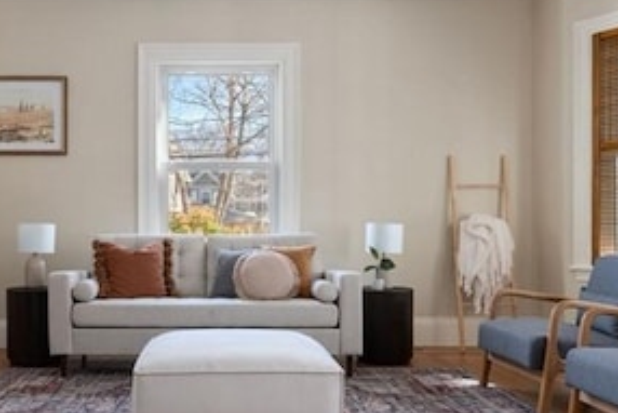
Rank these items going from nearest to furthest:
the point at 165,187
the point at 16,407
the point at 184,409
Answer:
the point at 184,409 → the point at 16,407 → the point at 165,187

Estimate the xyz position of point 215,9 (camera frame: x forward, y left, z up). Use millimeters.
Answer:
(5989, 761, 1570)

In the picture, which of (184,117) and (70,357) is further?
(184,117)

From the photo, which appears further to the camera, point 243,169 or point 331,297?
point 243,169

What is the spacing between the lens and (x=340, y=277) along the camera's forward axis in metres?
5.05

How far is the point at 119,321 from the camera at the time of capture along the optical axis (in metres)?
4.77

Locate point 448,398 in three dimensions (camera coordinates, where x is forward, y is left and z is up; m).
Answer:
(4.27, -0.76, -1.07)

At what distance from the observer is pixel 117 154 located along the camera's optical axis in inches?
230

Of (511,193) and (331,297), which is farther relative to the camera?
(511,193)

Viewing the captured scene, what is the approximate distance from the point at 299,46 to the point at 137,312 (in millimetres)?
2544

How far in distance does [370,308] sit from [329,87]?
6.00 ft

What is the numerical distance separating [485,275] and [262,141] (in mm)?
2012

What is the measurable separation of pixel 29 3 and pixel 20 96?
0.75 meters

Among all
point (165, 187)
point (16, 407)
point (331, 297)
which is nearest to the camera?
point (16, 407)

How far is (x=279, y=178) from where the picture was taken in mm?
6012

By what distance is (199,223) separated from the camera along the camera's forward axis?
6.00m

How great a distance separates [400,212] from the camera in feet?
20.0

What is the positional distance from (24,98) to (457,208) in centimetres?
354

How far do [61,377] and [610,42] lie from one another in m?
4.42

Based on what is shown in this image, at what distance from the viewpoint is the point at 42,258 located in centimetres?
550

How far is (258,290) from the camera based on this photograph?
16.5ft

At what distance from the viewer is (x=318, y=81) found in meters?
6.05

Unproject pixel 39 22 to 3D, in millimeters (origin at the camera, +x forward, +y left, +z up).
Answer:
(5816, 2148, 1467)
